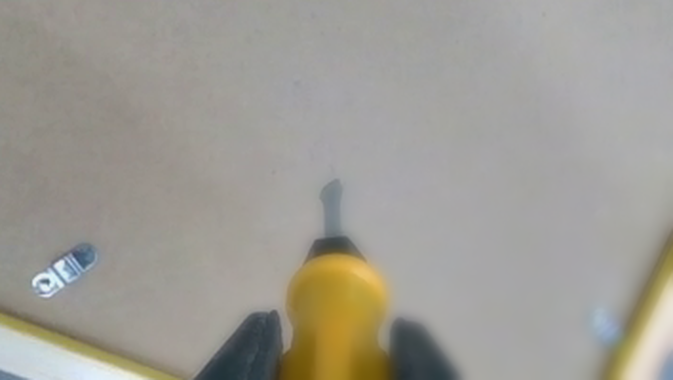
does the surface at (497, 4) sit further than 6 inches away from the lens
Yes
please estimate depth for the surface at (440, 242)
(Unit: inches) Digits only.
11.6
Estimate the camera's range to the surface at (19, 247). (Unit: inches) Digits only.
10.7
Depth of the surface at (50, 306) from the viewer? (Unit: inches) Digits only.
10.8
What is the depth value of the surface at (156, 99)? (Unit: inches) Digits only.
10.7
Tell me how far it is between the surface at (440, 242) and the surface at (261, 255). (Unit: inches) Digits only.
2.5
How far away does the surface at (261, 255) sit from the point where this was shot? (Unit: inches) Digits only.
11.2
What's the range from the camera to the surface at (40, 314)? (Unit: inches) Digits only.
10.9
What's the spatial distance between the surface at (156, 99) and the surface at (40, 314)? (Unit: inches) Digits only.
3.2
